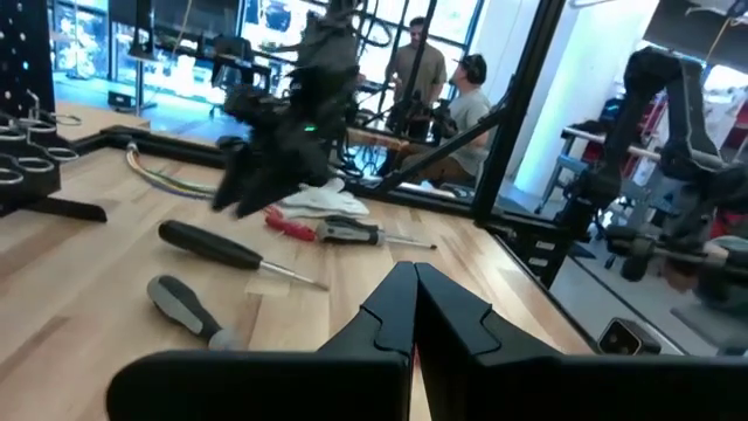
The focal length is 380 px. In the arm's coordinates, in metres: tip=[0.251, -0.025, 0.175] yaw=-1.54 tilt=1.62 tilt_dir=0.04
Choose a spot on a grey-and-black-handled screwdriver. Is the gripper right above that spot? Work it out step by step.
Grey-and-black-handled screwdriver: pixel (188, 237)
Spot straight below the gripper: below the image
Gap right in the image ~ -0.190 m
Gap up in the image ~ 0.285 m
Image right, in the arm's axes = (cos(yaw), sin(yaw)) = (cos(-1.54), sin(-1.54)) = (0.031, -1.000)
Image up, in the arm's axes = (-sin(yaw), cos(yaw)) = (1.000, 0.031)
Move = gap right * image right + gap up * image up = -0.190 * (0.031, -1.000) + 0.285 * (1.000, 0.031) = (0.279, 0.199) m
Target = tip + move = (0.251, -0.025) + (0.279, 0.199) = (0.530, 0.174) m
Distance to move = sqrt(0.279**2 + 0.199**2) = 0.343 m
Lined up (within 0.02 m)? 0.343 >= 0.02, so no
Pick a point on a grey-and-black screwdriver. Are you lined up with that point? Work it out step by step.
Grey-and-black screwdriver: pixel (341, 229)
Spot straight below the gripper: below the image
Gap right in the image ~ -0.033 m
Gap up in the image ~ 0.417 m
Image right, in the arm's axes = (cos(yaw), sin(yaw)) = (cos(-1.54), sin(-1.54)) = (0.031, -1.000)
Image up, in the arm's axes = (-sin(yaw), cos(yaw)) = (1.000, 0.031)
Move = gap right * image right + gap up * image up = -0.033 * (0.031, -1.000) + 0.417 * (1.000, 0.031) = (0.416, 0.046) m
Target = tip + move = (0.251, -0.025) + (0.416, 0.046) = (0.667, 0.021) m
Distance to move = sqrt(0.416**2 + 0.046**2) = 0.419 m
Lined up (within 0.02 m)? 0.419 >= 0.02, so no
